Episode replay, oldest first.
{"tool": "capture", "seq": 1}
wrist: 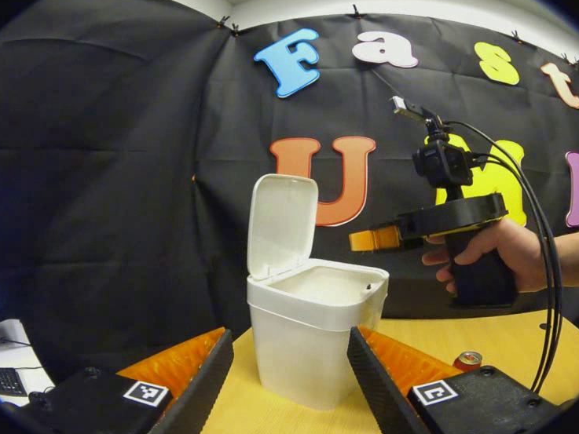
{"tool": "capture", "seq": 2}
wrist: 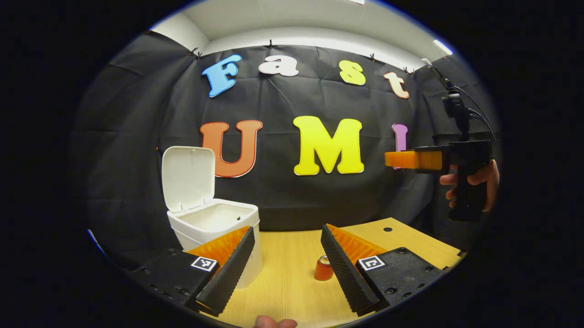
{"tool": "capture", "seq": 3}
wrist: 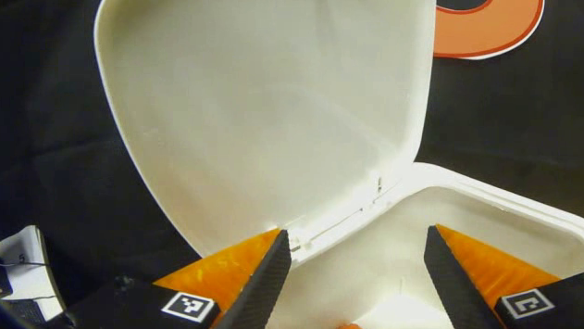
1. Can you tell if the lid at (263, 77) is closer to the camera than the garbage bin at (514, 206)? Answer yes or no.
yes
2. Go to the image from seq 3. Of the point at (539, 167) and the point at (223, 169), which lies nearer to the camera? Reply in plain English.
The point at (223, 169), I think.
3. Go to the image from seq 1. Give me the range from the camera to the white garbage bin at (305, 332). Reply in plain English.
That's 31.4 cm.
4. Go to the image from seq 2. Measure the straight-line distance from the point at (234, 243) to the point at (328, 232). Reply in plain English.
The distance is about 8.7 cm.
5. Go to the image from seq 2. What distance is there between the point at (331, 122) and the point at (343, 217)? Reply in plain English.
It comes to 55.4 cm.
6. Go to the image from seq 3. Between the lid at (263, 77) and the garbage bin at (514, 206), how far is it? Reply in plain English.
That's roughly 19.1 cm.
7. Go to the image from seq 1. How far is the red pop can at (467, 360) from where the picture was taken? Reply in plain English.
Close to 33.7 cm.
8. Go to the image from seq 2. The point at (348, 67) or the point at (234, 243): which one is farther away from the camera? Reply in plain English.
The point at (348, 67).
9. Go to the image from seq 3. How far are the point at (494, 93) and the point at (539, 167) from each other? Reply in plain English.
Best guess: 14.6 cm.
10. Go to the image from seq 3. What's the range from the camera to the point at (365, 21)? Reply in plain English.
Roughly 14.4 cm.
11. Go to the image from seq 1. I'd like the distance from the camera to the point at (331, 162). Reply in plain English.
71.3 cm from the camera.
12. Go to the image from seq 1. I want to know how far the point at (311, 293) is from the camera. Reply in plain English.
51.3 cm from the camera.
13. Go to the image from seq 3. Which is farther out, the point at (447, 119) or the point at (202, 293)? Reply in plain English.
I'd go with the point at (447, 119).
